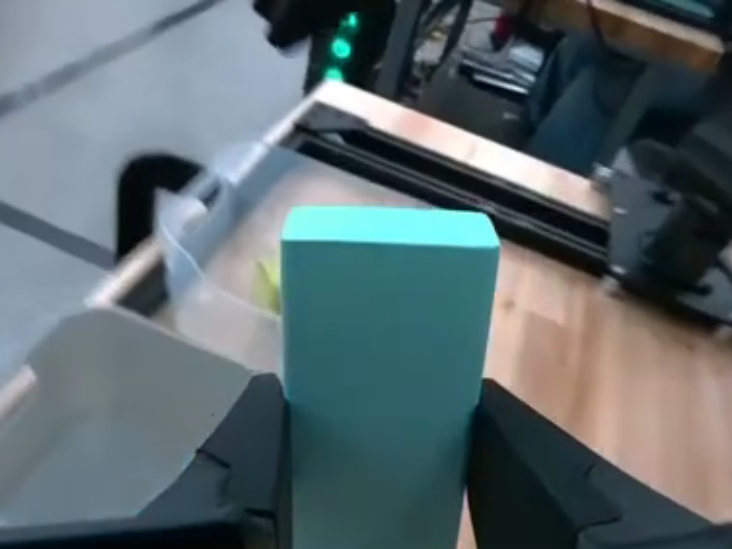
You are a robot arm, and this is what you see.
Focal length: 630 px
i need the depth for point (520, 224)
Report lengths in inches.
23.5
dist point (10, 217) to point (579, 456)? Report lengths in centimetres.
194.1
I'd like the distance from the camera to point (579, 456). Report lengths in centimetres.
7.7
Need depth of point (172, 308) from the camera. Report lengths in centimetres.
41.1
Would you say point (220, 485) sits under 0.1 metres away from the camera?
Yes.
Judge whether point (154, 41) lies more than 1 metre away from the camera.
Yes.
